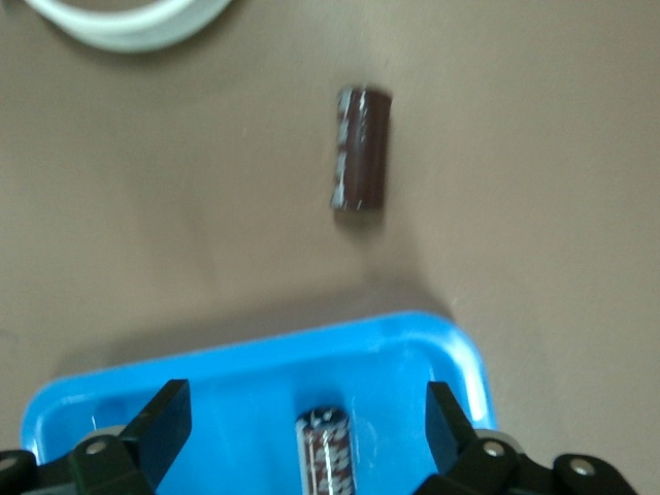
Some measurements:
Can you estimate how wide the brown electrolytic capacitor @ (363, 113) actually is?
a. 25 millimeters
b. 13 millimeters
a

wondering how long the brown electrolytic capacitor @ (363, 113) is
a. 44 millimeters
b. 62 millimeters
b

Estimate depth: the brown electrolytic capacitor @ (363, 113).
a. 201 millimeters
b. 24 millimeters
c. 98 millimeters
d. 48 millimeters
a

